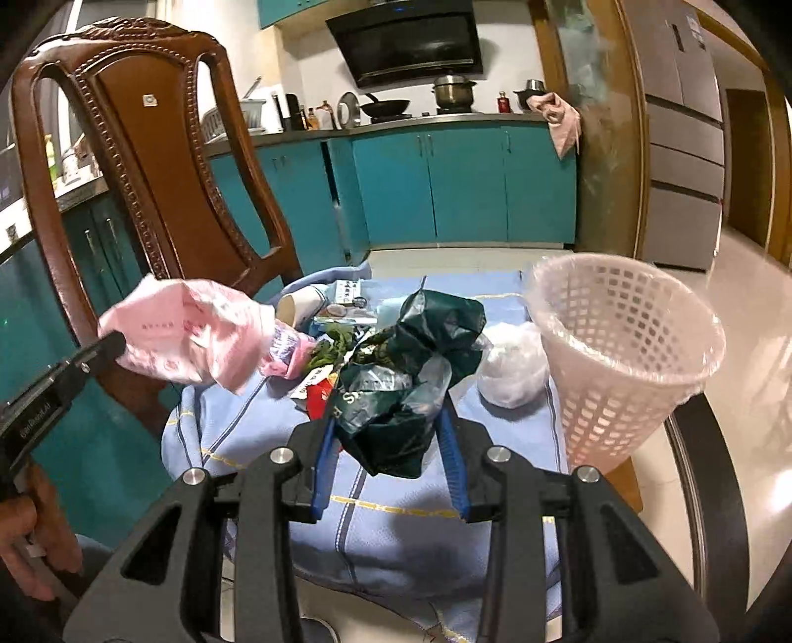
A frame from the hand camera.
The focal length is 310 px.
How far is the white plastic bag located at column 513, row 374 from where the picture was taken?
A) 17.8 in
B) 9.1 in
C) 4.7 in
B
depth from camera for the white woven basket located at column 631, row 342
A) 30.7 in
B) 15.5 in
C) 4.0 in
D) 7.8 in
B
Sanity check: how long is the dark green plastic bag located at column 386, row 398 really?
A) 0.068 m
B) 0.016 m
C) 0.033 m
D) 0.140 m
A
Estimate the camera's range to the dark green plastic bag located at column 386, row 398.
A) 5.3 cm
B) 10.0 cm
B
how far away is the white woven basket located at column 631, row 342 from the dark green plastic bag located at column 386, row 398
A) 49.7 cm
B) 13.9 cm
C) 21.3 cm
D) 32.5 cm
A
